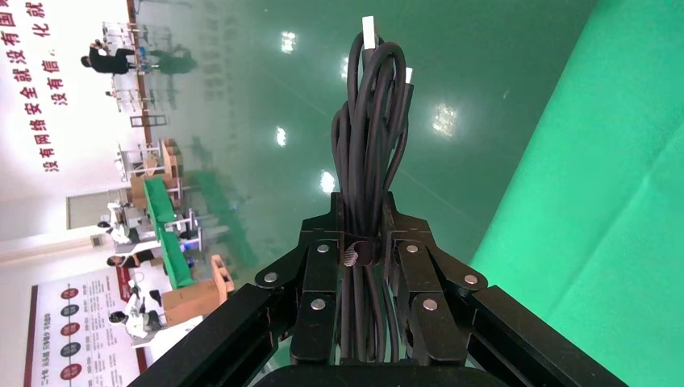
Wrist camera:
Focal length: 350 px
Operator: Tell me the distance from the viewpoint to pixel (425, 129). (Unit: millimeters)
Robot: 526 mm.
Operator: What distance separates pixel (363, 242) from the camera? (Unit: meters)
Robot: 0.152 m.
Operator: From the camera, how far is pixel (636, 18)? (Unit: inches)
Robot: 12.2 in.
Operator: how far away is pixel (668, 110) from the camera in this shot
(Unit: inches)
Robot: 12.1 in.
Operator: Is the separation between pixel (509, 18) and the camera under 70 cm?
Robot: Yes.
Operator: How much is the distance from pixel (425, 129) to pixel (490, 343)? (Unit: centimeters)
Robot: 46.0 cm.
